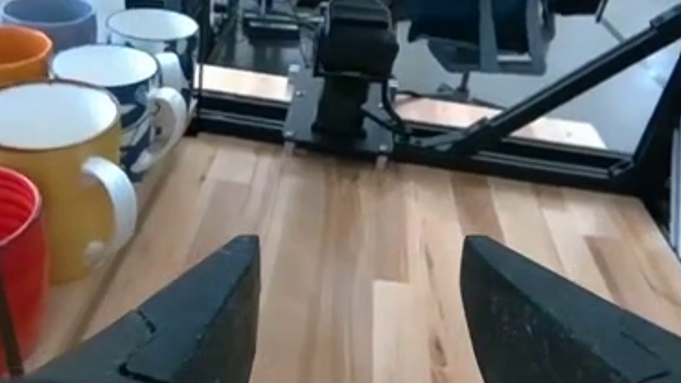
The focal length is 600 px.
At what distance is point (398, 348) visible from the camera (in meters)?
0.473

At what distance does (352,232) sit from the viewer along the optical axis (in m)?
0.582

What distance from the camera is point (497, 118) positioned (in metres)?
0.680

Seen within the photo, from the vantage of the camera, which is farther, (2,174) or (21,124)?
(21,124)

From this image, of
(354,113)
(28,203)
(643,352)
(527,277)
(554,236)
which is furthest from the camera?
(354,113)

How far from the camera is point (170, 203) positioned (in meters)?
0.577

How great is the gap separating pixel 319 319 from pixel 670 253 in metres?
0.389

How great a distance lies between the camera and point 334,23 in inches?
24.17

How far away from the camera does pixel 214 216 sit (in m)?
0.571

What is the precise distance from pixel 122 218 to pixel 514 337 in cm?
31.6

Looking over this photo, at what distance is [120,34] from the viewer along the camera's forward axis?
0.518 metres

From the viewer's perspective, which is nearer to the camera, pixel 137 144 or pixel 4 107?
pixel 4 107

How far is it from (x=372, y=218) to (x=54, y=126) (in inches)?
12.84

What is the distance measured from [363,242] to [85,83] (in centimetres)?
28.8

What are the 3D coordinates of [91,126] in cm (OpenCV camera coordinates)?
(-16.2, -4.2, 37.7)

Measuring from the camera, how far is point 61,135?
36.6 centimetres

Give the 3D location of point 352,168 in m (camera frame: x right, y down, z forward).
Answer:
(0.013, -0.027, 0.677)

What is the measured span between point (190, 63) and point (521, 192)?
39.2 centimetres

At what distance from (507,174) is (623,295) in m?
0.195

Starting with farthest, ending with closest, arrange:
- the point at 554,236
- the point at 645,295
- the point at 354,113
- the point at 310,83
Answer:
1. the point at 310,83
2. the point at 354,113
3. the point at 554,236
4. the point at 645,295

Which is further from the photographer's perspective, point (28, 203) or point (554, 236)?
point (554, 236)

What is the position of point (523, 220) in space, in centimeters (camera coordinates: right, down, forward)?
(19.4, 2.9, 64.3)

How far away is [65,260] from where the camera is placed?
397 mm
